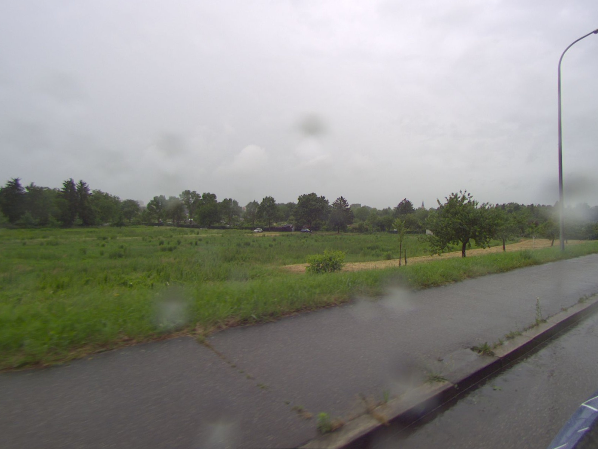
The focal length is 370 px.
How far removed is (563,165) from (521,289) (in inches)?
418

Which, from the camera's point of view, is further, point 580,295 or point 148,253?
point 148,253

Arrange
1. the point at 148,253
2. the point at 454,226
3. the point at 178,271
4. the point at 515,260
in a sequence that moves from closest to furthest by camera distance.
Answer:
the point at 515,260
the point at 178,271
the point at 454,226
the point at 148,253

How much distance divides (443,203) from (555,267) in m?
27.1

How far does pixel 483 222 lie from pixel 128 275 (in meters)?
29.7

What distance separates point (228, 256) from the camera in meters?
35.5

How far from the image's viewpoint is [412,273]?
7507mm

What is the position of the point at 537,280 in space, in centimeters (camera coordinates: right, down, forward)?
(536, 121, 840)

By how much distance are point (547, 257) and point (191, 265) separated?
22.0m

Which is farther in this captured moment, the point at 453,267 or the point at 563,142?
the point at 563,142

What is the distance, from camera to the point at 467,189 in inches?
1387

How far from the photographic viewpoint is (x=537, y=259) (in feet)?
38.5

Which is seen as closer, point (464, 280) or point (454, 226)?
point (464, 280)

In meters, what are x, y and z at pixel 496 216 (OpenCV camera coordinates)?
(17.50, -0.66, 33.07)

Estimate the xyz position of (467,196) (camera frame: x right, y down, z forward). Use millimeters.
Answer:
(16169, -2586, 35794)

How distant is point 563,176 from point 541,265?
20.3 feet

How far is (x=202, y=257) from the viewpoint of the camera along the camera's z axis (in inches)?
1374

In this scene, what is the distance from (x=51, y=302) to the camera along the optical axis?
52.6 ft

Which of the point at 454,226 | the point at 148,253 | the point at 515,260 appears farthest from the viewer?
the point at 148,253

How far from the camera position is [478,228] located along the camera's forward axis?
32.7 m

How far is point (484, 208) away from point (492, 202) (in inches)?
80.9

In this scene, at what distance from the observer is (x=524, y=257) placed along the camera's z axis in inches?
447

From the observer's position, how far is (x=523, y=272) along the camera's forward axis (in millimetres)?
9272
